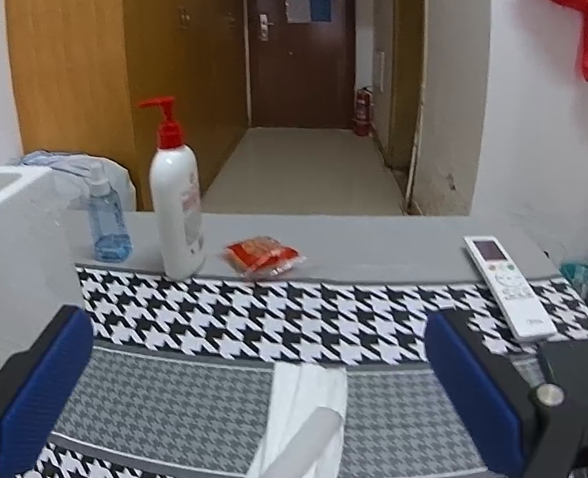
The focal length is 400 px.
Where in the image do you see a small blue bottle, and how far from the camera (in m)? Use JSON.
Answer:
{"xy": [108, 223], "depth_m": 0.447}

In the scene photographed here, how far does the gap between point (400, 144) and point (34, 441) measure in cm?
291.0

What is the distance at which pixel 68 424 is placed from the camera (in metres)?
0.26

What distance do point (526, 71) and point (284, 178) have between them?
182.7cm

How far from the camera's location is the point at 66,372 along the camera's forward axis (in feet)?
0.29

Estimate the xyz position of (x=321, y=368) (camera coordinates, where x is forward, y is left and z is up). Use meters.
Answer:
(0.308, -0.023, -0.103)

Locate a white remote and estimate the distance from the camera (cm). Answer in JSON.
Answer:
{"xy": [510, 286], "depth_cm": 39.0}

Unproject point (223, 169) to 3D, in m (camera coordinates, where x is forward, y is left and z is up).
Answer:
(2.869, 0.510, 0.504)

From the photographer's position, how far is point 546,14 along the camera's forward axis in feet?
3.23

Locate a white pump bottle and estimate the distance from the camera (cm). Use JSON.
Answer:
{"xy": [179, 207], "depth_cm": 39.9}

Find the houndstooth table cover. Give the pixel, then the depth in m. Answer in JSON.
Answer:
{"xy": [192, 312], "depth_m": 0.393}

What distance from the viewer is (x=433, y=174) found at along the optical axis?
1.82m

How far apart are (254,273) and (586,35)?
1.39 metres

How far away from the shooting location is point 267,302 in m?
0.41

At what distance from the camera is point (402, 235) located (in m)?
0.53

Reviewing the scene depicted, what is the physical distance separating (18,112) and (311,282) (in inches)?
63.88

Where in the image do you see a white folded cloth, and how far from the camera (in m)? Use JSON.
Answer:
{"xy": [294, 397], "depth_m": 0.289}

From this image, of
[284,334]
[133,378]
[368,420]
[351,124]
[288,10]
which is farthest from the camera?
[351,124]

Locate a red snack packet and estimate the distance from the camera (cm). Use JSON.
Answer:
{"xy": [264, 256], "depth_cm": 44.0}

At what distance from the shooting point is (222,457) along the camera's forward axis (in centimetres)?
25.4

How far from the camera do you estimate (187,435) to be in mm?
267

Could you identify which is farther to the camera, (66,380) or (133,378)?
(133,378)

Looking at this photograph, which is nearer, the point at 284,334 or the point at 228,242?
the point at 284,334
